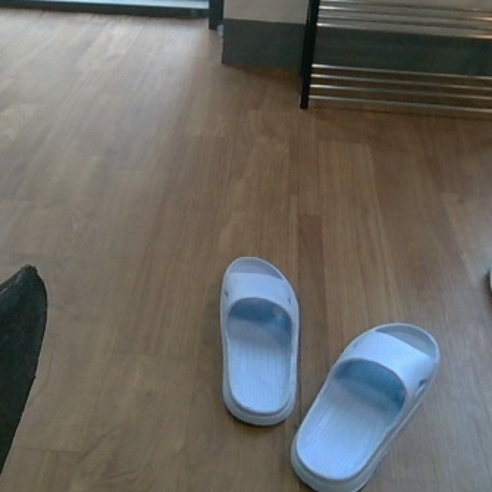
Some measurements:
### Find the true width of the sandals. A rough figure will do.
3 inches

